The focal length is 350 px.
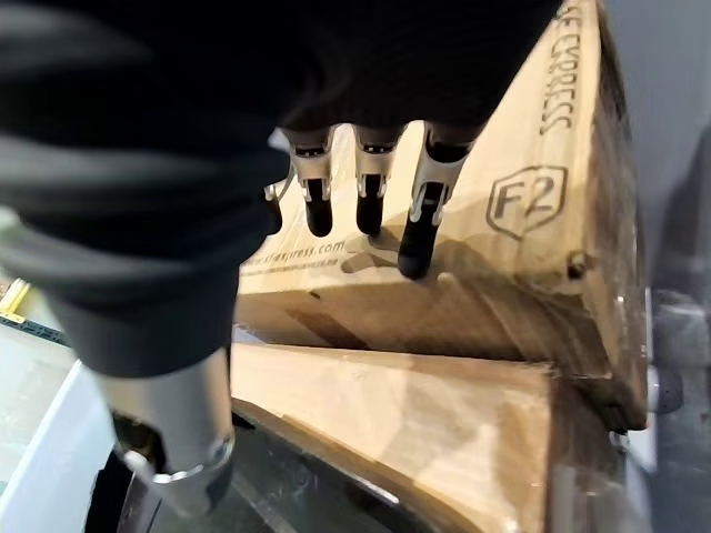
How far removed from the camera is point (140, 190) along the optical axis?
45 mm

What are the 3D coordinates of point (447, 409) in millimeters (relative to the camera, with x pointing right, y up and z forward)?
(42, -49, 137)

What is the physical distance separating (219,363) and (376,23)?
63mm

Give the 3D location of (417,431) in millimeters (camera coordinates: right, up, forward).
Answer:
(31, -58, 138)

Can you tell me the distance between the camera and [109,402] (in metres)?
0.065

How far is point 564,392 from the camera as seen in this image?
130mm

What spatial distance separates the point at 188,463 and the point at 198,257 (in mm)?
47

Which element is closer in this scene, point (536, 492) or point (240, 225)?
point (240, 225)

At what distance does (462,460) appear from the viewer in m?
0.124

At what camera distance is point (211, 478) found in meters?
0.079

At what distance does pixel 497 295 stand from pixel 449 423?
5.3 centimetres

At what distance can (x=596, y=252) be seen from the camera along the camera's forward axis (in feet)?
0.335

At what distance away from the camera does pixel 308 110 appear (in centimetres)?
7.6

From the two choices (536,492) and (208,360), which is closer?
(208,360)

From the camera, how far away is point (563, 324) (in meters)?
0.116

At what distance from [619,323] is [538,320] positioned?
0.038 meters

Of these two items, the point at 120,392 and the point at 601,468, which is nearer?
the point at 120,392
